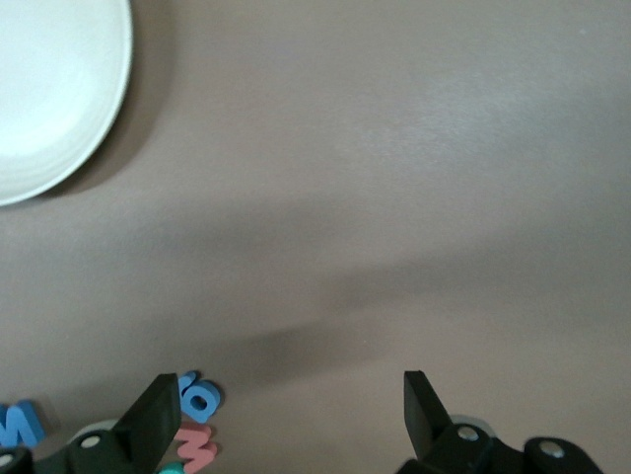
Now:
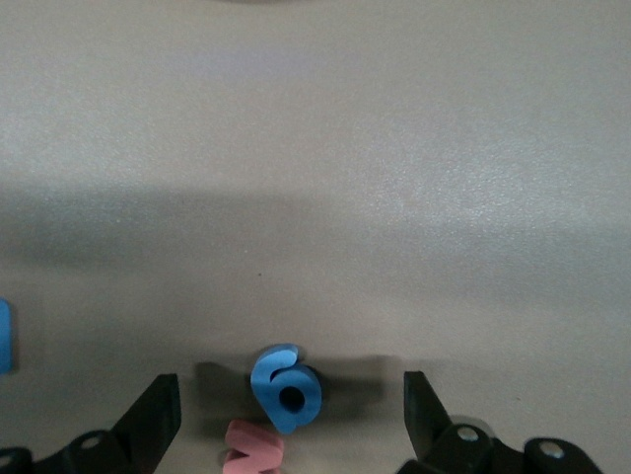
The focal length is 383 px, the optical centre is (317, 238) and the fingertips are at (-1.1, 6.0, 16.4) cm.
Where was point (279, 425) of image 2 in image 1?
[197, 418]
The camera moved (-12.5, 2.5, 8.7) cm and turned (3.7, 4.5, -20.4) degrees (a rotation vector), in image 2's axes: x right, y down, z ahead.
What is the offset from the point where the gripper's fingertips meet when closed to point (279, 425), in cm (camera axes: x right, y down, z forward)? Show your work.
Match in image 1: (197, 418)
Lens distortion: small
Without the rotation = (197, 418) rotated by (-3.7, -4.5, 20.4) degrees = (95, 393)
Shift in x = 95 − 279 = -184 px
Pixels from centre = 95 − 317 = -222 px
Depth = (focal length × move right − pixels from centre × move ahead) / shift = (383 × (-12.5) − (-222) × 8.7) / (-184) = (-4787.5 − (-1931.4)) / (-184) = -2856.1 / (-184) = 15.5 cm
Right of the camera = (x − centre x) × depth / focal length = (279 − 317) × 15.5 / 383 = -1.5 cm
Down from the camera = (y − centre y) × depth / focal length = (425 − 238) × 15.5 / 383 = 7.6 cm
Offset = (right, down, depth) − fingertips = (-1.5, 7.6, 15.5) − (-1.1, 6.0, 16.4) = (-0.4, 1.6, -0.9) cm
Is that point where the fingertips would close? maybe
